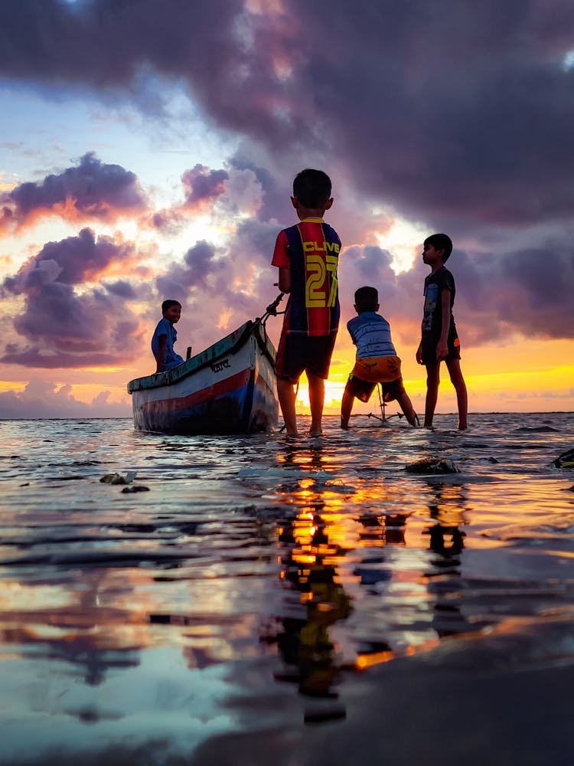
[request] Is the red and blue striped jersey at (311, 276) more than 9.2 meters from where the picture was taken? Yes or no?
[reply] no
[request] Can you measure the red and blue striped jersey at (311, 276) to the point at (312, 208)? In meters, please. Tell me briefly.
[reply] About 0.35 meters.
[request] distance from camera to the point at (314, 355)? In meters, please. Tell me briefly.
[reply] I'd say 4.89 meters.
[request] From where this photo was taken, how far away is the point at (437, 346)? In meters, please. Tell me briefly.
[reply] 5.46 meters.
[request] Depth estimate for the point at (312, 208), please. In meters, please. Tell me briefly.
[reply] I'd estimate 4.87 meters.
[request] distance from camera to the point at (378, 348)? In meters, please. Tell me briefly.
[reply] The camera is 5.83 meters from the point at (378, 348).
